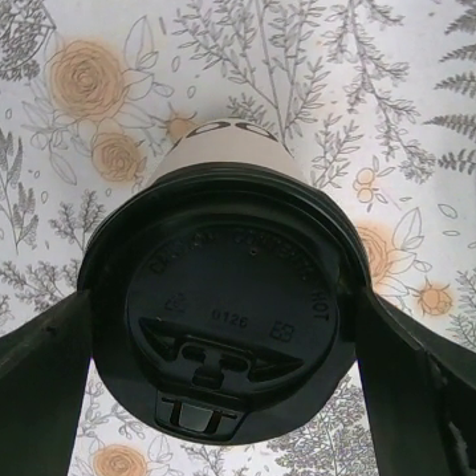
Test: the takeout coffee width greater than 5 centimetres? Write 1 for yes and 0 for no. -> 1
